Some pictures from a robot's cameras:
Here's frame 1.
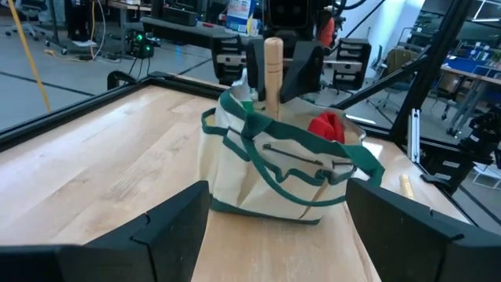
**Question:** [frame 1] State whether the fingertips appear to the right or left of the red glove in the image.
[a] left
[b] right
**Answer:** [a] left

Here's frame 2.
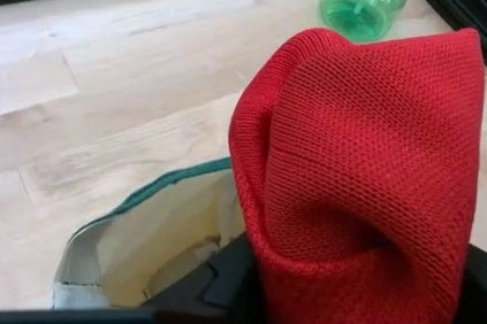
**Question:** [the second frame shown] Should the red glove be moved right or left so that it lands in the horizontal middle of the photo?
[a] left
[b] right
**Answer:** [a] left

